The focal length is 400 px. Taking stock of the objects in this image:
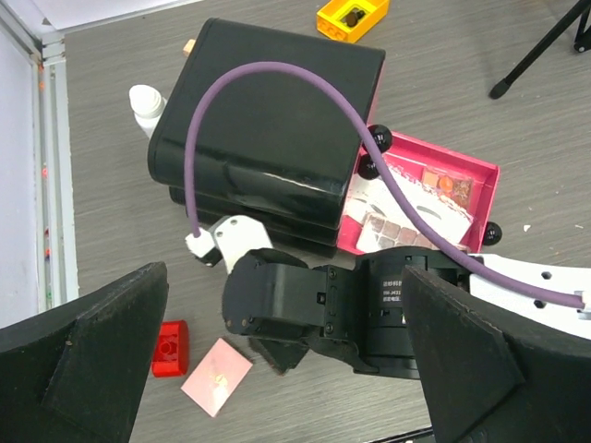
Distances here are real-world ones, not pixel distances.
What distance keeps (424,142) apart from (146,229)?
0.387m

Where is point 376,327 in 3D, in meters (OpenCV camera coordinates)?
(0.052, 0.068, 0.258)

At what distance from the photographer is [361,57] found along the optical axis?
1.284 feet

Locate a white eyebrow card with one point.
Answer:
[402, 217]

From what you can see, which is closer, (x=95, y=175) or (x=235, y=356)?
(x=235, y=356)

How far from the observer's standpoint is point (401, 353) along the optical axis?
0.242 meters

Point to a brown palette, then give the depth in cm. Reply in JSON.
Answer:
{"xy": [446, 185], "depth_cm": 52.3}

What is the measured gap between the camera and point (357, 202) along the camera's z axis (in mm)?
515

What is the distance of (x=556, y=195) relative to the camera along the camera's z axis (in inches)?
20.72

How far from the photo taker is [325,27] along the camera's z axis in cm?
61.7

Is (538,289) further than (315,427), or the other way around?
(315,427)

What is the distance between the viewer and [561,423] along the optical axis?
6.3cm

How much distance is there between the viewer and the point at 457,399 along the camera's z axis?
10.1 cm

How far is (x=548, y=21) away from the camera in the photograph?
61.9 centimetres

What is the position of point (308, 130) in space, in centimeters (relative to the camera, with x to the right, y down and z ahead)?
(1.2, -8.3, 36.7)

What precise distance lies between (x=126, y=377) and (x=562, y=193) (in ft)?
1.913

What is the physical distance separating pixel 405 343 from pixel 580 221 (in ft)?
1.349

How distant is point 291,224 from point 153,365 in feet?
0.733

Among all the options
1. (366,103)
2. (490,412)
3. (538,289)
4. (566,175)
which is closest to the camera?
(490,412)
